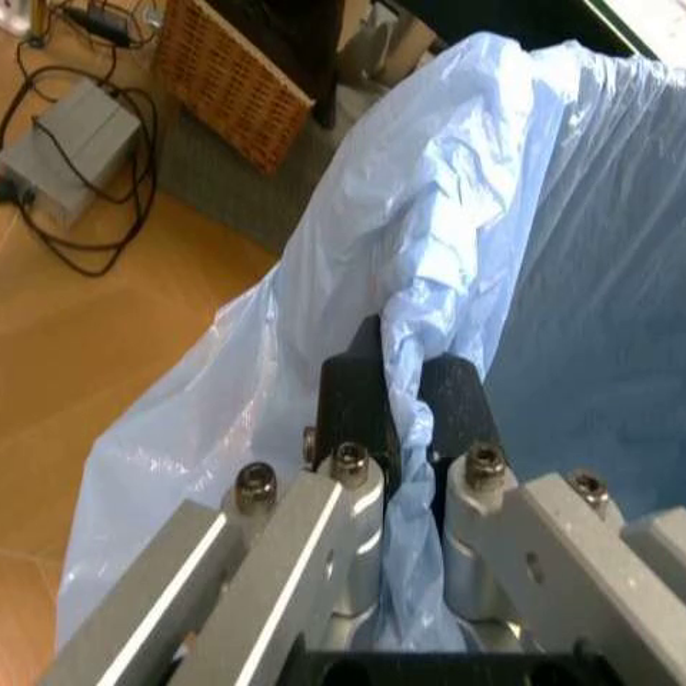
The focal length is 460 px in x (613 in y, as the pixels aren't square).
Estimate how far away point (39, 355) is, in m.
0.715
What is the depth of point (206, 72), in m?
0.859
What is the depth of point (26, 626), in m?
0.579
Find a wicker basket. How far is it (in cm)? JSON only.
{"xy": [210, 67], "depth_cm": 85.3}
